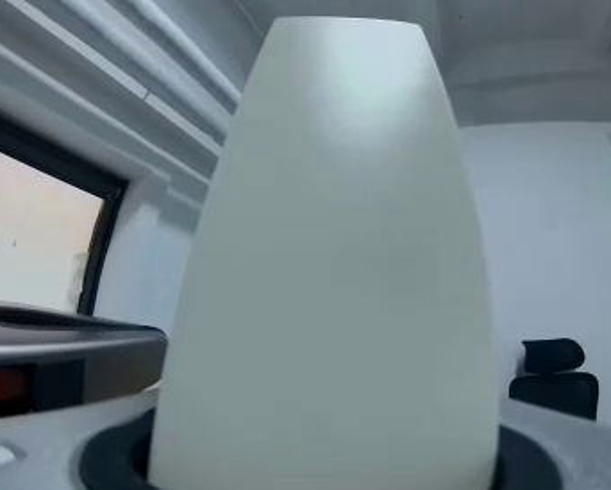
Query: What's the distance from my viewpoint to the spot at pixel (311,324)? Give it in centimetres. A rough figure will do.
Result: The spot at pixel (311,324) appears at a camera distance of 6 cm.
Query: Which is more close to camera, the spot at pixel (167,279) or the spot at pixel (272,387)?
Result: From the camera's viewpoint, the closer of the spot at pixel (167,279) and the spot at pixel (272,387) is the spot at pixel (272,387).
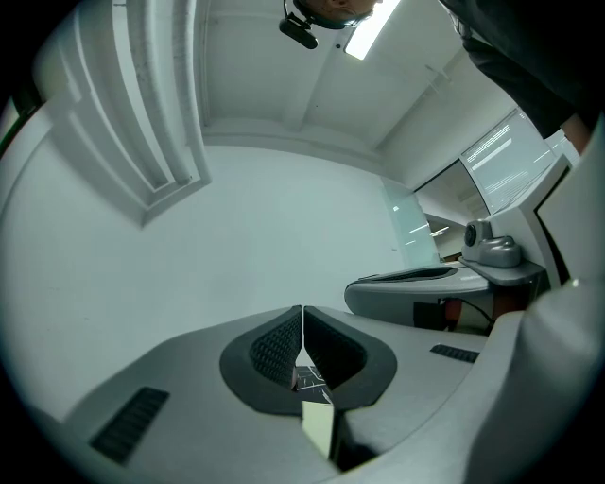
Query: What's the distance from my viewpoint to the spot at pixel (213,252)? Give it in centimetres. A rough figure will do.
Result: The spot at pixel (213,252) appears at a camera distance of 90 cm.
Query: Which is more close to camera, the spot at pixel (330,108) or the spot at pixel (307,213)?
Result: From the camera's viewpoint, the closer of the spot at pixel (330,108) and the spot at pixel (307,213) is the spot at pixel (307,213).
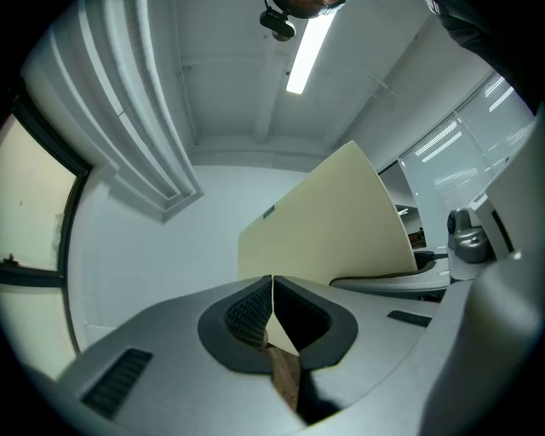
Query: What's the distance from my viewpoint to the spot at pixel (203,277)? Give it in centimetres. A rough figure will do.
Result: The spot at pixel (203,277) appears at a camera distance of 131 cm.
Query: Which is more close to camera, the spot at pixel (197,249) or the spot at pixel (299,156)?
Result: From the camera's viewpoint, the closer of the spot at pixel (197,249) and the spot at pixel (299,156) is the spot at pixel (197,249).
